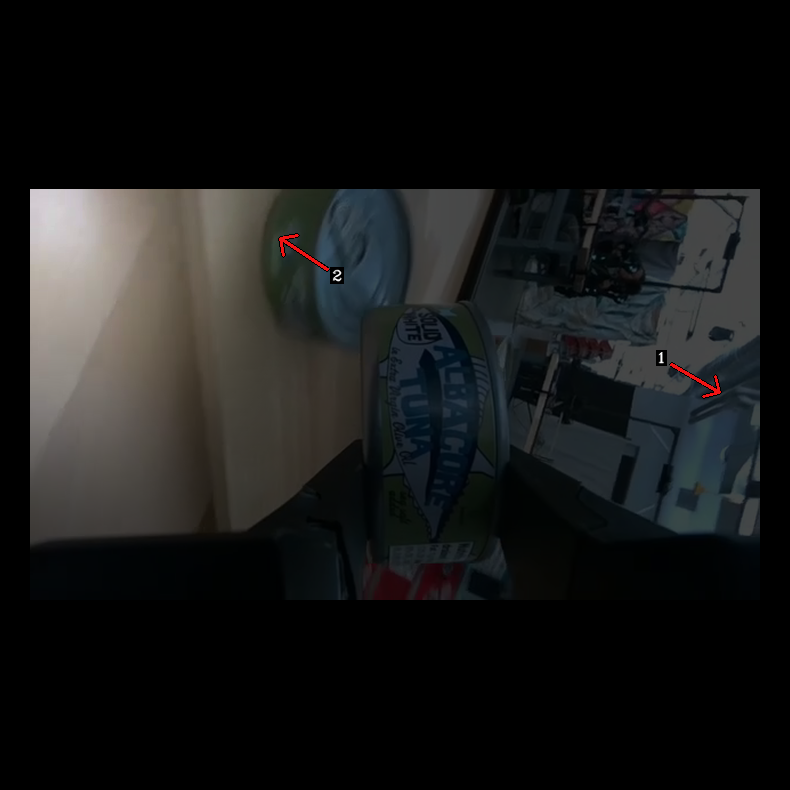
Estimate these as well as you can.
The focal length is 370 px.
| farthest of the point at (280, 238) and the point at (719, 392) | the point at (719, 392) |
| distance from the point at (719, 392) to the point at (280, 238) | 4.99 m |
